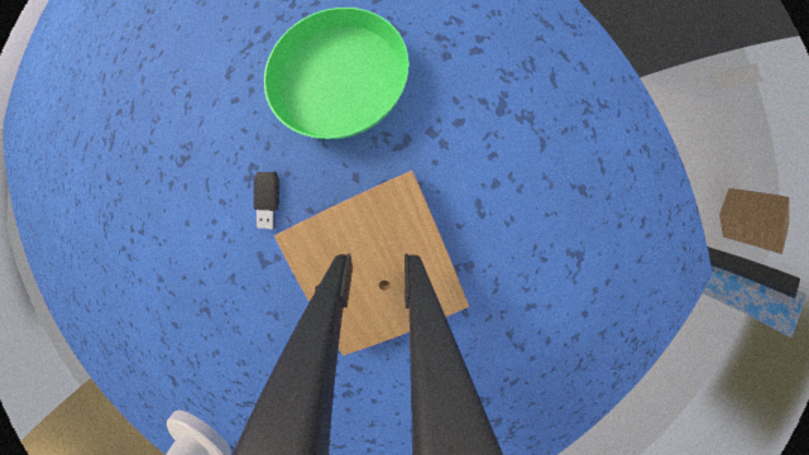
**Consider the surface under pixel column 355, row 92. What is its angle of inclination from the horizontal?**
about 0 deg

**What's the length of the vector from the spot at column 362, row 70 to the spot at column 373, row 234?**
about 10.1 centimeters

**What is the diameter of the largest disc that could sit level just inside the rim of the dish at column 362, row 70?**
about 8.2 centimeters

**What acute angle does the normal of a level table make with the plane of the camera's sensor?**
about 80 deg

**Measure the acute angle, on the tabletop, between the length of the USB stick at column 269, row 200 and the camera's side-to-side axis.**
about 86 deg

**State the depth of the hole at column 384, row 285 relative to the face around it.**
about 0.8 centimeters

